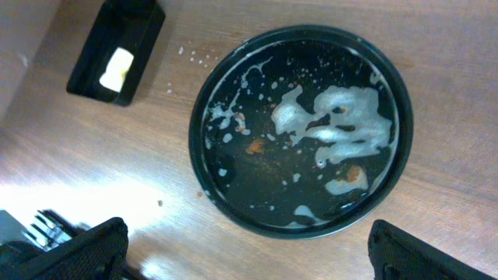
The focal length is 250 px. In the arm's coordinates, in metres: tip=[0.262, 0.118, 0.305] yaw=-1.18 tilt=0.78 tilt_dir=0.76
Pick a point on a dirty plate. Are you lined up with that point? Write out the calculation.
Dirty plate: at (301, 123)
Spot straight below the gripper: (317, 219)
Error right in the image ~ -0.016 m
Error up in the image ~ 0.154 m
Image right, in the arm's axes = (cos(yaw), sin(yaw)) = (cos(-1.18), sin(-1.18)) = (0.381, -0.925)
Image up, in the arm's axes = (-sin(yaw), cos(yaw)) = (0.925, 0.381)
Move = error right * image right + error up * image up = -0.016 * (0.381, -0.925) + 0.154 * (0.925, 0.381) = (0.136, 0.073) m
Target = tip + move = (0.262, 0.118) + (0.136, 0.073) = (0.398, 0.191) m
Distance to move = sqrt(0.136**2 + 0.073**2) = 0.154 m
Lined up (within 0.02 m)? 0.154 >= 0.02, so no
